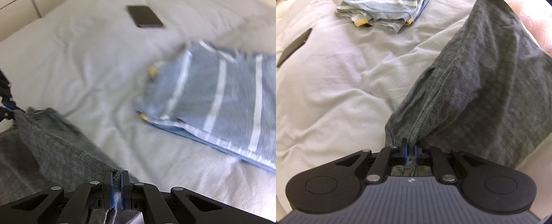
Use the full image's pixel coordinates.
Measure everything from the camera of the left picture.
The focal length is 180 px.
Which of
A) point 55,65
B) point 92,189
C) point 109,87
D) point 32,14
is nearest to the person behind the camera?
point 92,189

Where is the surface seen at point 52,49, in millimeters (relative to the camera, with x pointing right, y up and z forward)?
(-292, 231, 551)

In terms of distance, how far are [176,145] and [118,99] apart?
0.159m

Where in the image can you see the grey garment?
[42, 150]

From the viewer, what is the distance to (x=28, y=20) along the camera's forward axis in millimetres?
1597

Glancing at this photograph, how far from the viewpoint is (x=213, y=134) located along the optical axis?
0.821 ft

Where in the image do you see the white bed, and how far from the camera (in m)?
(76, 64), 0.460 m

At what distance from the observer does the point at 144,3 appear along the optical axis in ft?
1.736

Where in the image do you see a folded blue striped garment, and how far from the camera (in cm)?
(226, 105), 26.7 cm

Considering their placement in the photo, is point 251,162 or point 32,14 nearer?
point 251,162

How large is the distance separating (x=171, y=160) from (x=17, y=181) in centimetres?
27.5

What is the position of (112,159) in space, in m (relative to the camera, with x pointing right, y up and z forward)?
(-0.041, -0.075, 0.270)

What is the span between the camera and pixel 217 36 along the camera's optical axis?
17.37 inches

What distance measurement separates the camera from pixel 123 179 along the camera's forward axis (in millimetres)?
113

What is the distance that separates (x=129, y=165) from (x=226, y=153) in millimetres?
155

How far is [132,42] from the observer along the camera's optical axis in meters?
0.423

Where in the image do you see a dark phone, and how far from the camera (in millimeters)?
(145, 16), 469 millimeters

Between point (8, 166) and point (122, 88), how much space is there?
0.967 ft

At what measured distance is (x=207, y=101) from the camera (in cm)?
27.9

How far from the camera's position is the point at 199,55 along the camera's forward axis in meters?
0.349

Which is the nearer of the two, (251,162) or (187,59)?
(251,162)
